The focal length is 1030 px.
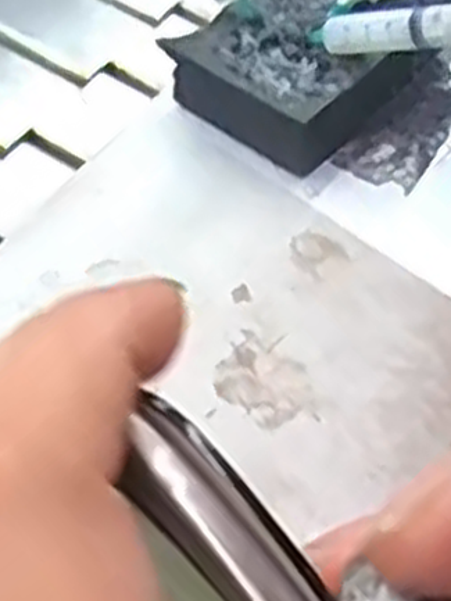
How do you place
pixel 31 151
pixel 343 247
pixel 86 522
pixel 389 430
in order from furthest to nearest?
pixel 31 151 → pixel 343 247 → pixel 389 430 → pixel 86 522

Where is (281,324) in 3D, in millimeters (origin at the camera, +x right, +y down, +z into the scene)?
(22, 9, 411)

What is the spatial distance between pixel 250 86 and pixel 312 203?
2.23 inches

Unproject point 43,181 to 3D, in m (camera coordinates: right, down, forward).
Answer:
(-0.090, -0.060, 0.522)

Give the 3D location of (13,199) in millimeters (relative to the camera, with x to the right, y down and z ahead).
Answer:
(-104, -50, 515)

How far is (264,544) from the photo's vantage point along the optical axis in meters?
0.126

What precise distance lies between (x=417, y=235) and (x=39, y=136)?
215 mm

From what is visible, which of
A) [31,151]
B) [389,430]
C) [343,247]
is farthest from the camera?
[31,151]

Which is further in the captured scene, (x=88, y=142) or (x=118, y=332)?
(x=88, y=142)

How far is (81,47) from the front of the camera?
579mm

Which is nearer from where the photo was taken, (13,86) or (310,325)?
(310,325)

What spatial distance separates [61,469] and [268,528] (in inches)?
1.14

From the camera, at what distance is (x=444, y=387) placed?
1.294 feet

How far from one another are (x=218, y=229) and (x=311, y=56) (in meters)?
0.092

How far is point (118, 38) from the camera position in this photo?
0.583m

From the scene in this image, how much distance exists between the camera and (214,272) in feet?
1.399

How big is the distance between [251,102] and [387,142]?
0.231 ft

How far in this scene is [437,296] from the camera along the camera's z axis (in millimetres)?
421

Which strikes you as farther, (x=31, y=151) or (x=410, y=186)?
(x=31, y=151)

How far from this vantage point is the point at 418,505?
10.8cm

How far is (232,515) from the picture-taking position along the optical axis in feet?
0.418

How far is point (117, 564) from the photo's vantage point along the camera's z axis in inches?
4.40

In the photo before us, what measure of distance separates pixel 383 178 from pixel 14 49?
9.43 inches
